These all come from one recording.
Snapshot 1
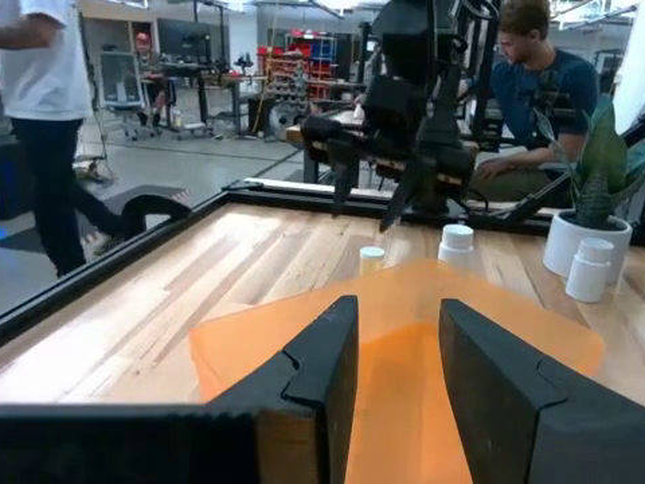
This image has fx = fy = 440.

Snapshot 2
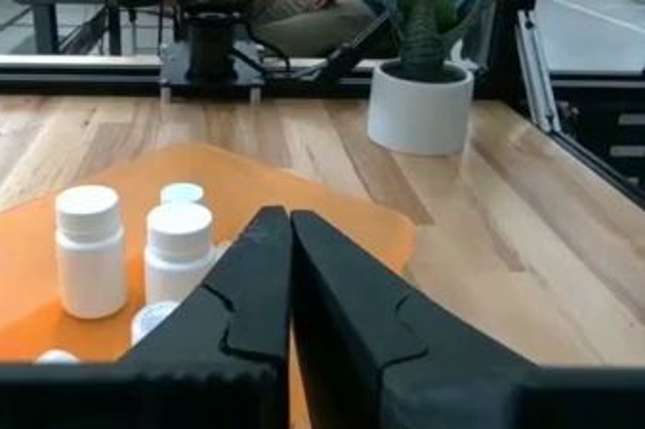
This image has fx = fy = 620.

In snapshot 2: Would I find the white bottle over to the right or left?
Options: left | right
left
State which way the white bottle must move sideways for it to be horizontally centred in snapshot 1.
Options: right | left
left
